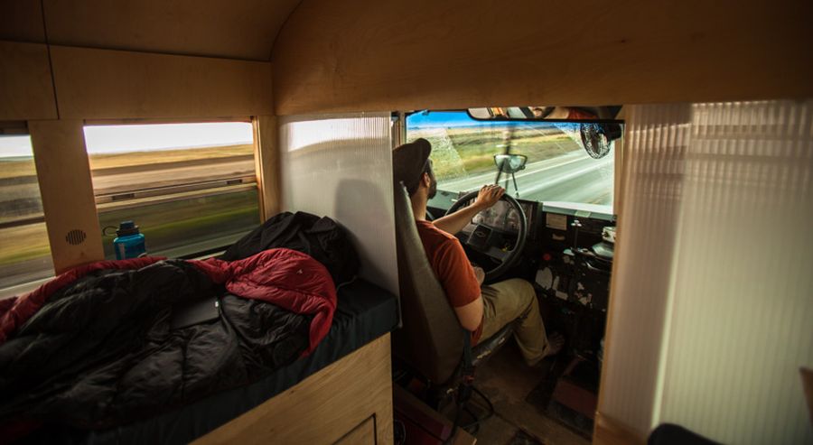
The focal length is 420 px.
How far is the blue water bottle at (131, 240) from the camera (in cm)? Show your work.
Endpoints: (129, 220), (129, 258)
Physical size ≈ 19.6 cm
Size in the image = 258 − 220 = 38 px
Depth = focal length × physical size ÷ size in the image = 420 × 19.6 ÷ 38 = 216.6 cm
